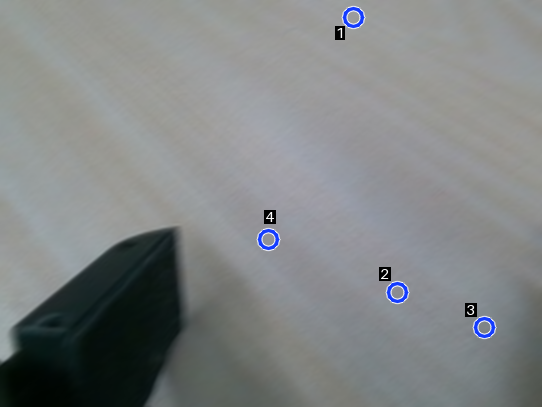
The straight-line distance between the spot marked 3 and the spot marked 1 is 104mm.
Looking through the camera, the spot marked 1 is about 148mm away.
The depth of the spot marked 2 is 101mm.
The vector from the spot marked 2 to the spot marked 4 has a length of 33mm.
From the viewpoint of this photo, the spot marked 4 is 111mm away.
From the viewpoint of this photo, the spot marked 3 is 94mm away.
